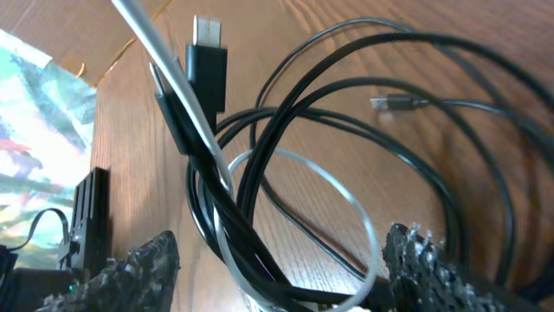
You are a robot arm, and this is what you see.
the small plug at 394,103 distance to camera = 226 millimetres
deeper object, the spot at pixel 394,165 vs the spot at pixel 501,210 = the spot at pixel 394,165
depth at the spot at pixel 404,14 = 256 millimetres
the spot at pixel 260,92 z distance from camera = 328 millimetres
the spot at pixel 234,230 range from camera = 101 millimetres
